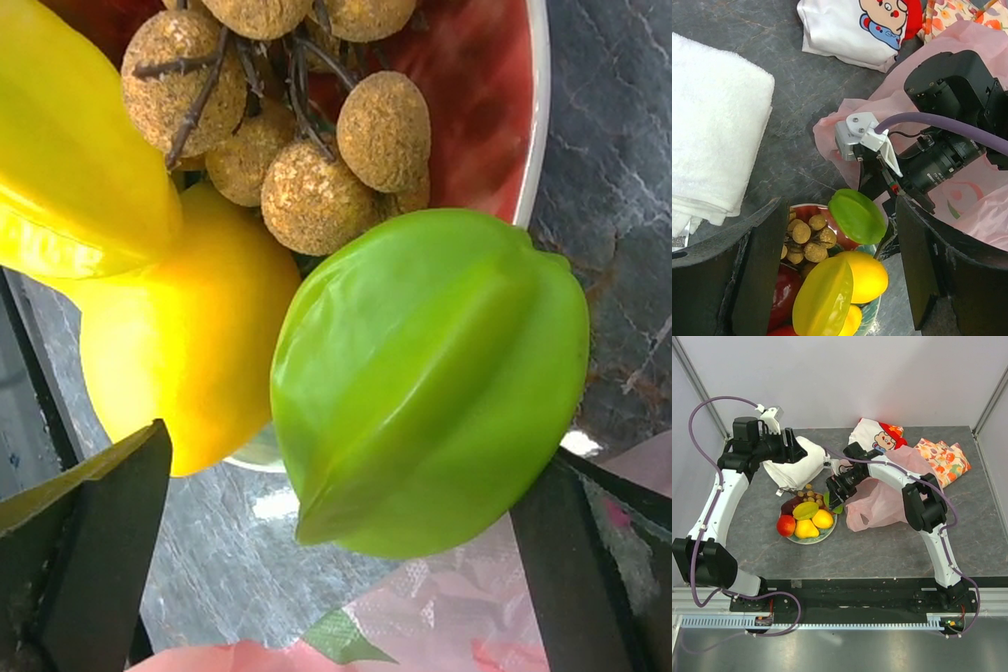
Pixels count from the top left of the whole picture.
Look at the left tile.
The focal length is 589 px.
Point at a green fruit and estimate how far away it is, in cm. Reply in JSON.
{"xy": [426, 382], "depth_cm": 10.2}
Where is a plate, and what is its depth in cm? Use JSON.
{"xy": [533, 89], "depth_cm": 12.1}
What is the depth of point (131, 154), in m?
0.129
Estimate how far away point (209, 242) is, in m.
0.151
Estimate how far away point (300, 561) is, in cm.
24.4
